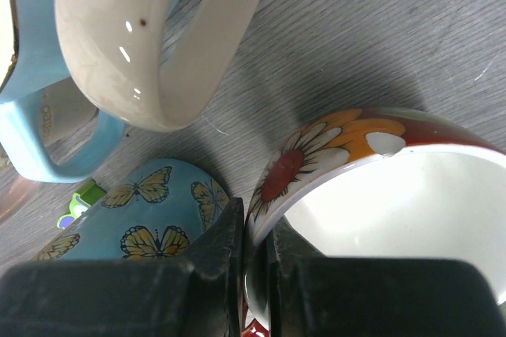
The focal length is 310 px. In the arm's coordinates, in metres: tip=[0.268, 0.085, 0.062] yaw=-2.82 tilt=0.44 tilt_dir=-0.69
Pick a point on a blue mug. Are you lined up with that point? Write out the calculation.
Blue mug: at (22, 66)
Where the gripper would land: (277, 159)
Gap right in the picture: about -0.044 m
Gap up in the picture: about 0.075 m
Picture right, in the arm's axes = (cos(yaw), sin(yaw)) = (cos(-2.82), sin(-2.82)) = (-0.949, -0.316)
Picture up, in the arm's axes = (-sin(yaw), cos(yaw)) = (0.316, -0.949)
Move = gap right * picture right + gap up * picture up = -0.044 * (-0.949, -0.316) + 0.075 * (0.316, -0.949) = (0.065, -0.057) m
New position = tip + move = (0.268, 0.085) + (0.065, -0.057) = (0.333, 0.028) m
Distance to move = sqrt(0.065^2 + (-0.057)^2) = 0.086 m
Lined up (within 0.02 m)? 0.086 >= 0.02, so no
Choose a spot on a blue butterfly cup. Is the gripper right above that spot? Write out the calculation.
Blue butterfly cup: at (154, 213)
Where the gripper would land: (277, 159)
Gap right in the picture: about -0.053 m
Gap up in the picture: about -0.009 m
Picture right, in the arm's axes = (cos(yaw), sin(yaw)) = (cos(-2.82), sin(-2.82)) = (-0.949, -0.316)
Picture up, in the arm's axes = (-sin(yaw), cos(yaw)) = (0.316, -0.949)
Move = gap right * picture right + gap up * picture up = -0.053 * (-0.949, -0.316) + (-0.009) * (0.316, -0.949) = (0.047, 0.025) m
New position = tip + move = (0.268, 0.085) + (0.047, 0.025) = (0.315, 0.110) m
Distance to move = sqrt(0.047^2 + 0.025^2) = 0.053 m
Lined up (within 0.02 m)? 0.053 >= 0.02, so no
